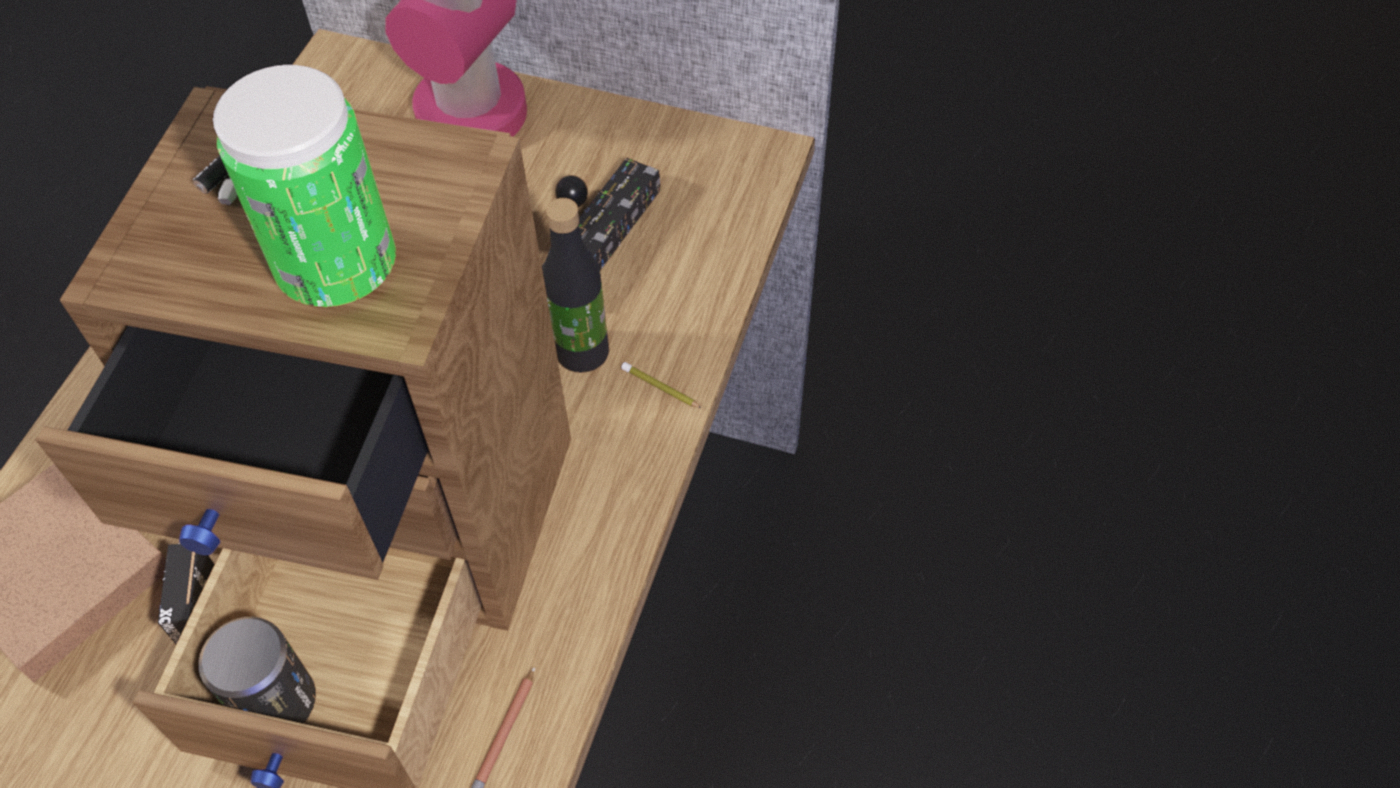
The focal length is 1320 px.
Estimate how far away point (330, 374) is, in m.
1.077
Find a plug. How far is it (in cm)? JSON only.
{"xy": [227, 192], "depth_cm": 99.2}
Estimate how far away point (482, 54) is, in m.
1.561
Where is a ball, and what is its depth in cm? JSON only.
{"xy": [572, 189], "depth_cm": 155.1}
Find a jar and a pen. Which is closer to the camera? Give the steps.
Jar: pixel (305, 184), depth ≈ 83.5 cm
Pen: pixel (503, 731), depth ≈ 120.8 cm
Depths: 83.5 < 120.8
Answer: jar
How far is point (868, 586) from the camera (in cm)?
211.9
